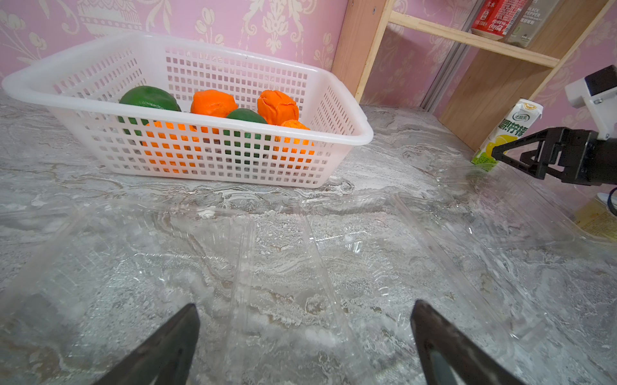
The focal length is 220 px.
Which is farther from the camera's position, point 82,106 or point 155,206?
point 155,206

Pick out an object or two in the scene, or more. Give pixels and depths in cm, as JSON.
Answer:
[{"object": "containers", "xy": [365, 260], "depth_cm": 25.8}]

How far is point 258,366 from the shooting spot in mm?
167

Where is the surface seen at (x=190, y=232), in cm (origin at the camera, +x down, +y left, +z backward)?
(4.4, 12.6, -23.5)

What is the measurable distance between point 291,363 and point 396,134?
0.516 metres

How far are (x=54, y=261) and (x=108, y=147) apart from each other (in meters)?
0.107

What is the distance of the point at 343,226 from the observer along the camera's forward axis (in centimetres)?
28.9

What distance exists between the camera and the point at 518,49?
1.333 feet

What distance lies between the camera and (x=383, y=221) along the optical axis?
0.311m

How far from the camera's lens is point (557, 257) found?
13.27 inches

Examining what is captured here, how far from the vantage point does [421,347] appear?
0.088 metres

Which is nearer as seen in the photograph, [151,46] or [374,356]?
[374,356]

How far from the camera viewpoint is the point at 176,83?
379 mm

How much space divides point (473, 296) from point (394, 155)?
0.922 feet

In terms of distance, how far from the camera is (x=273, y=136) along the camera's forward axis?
8.96 inches

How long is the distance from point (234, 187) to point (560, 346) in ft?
1.341

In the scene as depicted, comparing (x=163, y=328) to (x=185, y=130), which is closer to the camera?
(x=163, y=328)

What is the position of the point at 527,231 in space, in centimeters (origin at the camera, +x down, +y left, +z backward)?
(6.8, -37.7, -36.8)
